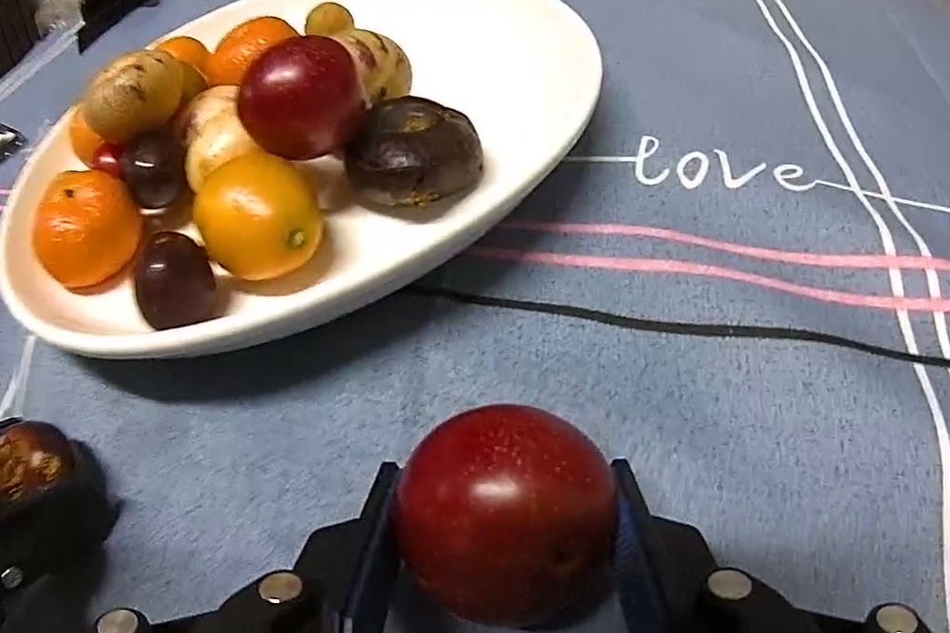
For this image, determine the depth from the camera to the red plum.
9.0 centimeters
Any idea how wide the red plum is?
4.0 centimeters
